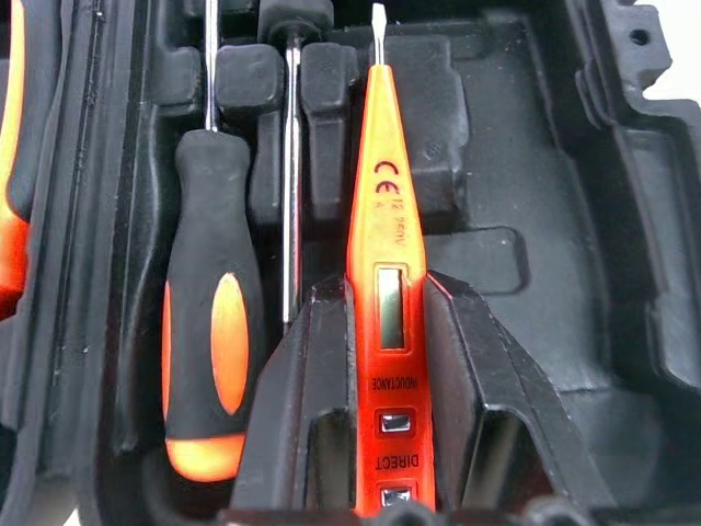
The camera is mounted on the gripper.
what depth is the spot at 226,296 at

Roughly 3.9 in.

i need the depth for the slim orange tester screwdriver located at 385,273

Roughly 3.6 in.

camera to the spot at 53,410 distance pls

Roughly 3.6 in.

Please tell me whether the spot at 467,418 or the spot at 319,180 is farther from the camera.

The spot at 319,180.

